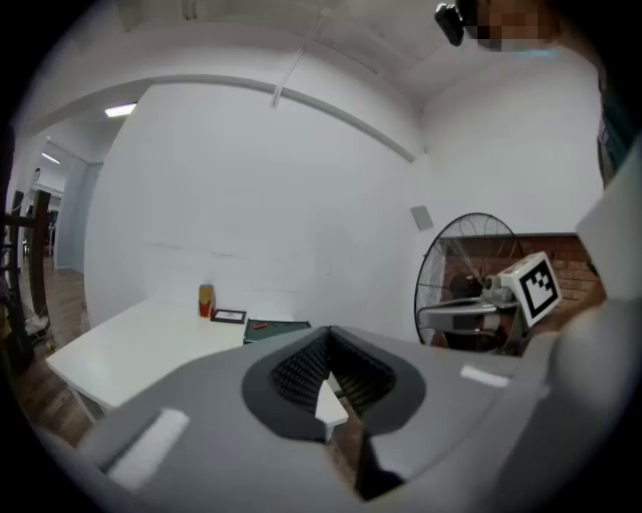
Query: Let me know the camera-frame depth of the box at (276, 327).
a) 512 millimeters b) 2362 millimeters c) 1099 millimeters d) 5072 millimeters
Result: a
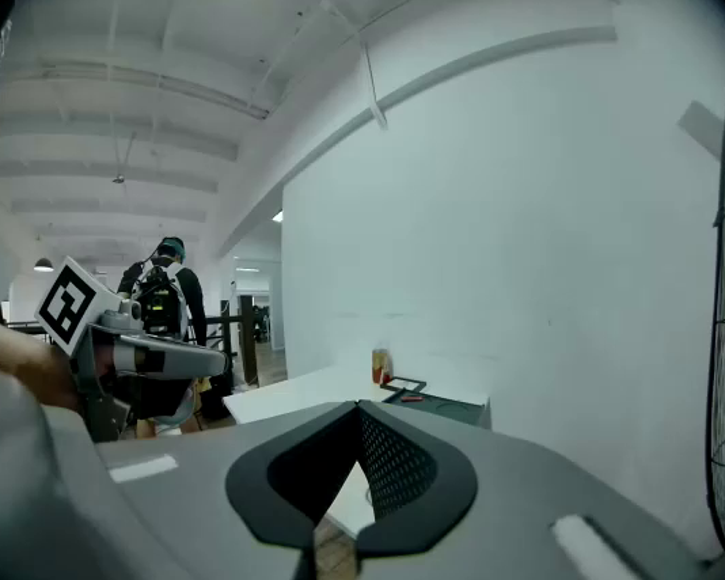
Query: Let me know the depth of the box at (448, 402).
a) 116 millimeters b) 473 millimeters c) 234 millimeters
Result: b
